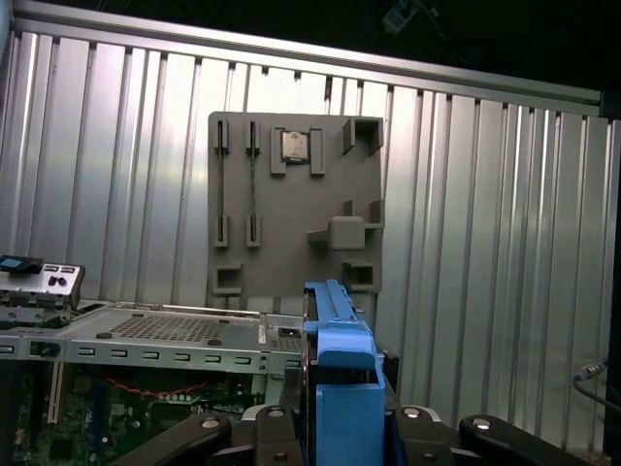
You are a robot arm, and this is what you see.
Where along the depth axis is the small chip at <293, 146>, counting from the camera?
about 448 mm
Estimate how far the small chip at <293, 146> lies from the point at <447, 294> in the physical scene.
about 266 mm
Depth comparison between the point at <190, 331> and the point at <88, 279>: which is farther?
the point at <88, 279>
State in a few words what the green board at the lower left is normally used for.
connecting electronic components
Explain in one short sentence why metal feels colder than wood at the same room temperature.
Metal conducts heat away from your skin faster than wood does.
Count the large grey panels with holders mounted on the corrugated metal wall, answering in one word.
One
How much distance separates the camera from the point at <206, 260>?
about 447 mm
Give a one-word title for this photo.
Disassembly
